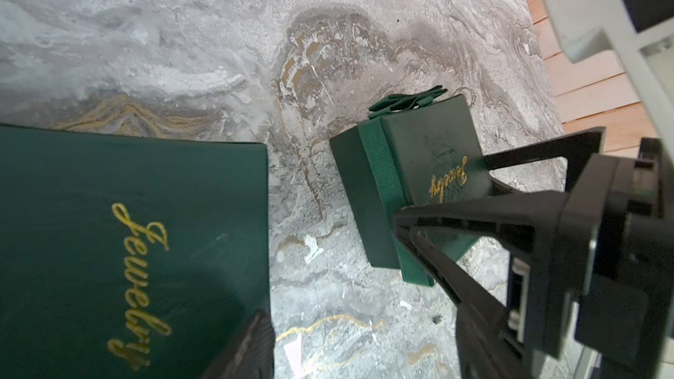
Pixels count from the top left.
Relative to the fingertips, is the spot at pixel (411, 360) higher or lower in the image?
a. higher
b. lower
b
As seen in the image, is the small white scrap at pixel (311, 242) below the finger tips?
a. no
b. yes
a
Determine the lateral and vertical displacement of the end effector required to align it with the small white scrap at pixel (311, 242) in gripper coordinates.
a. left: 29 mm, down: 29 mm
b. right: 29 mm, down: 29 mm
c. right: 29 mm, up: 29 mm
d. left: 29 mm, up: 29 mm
a
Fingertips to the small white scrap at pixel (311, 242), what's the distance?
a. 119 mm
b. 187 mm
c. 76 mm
c
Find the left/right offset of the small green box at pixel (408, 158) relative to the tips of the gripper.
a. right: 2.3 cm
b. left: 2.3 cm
a
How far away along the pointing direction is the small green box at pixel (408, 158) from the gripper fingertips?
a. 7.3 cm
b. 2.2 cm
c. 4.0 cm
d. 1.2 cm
a
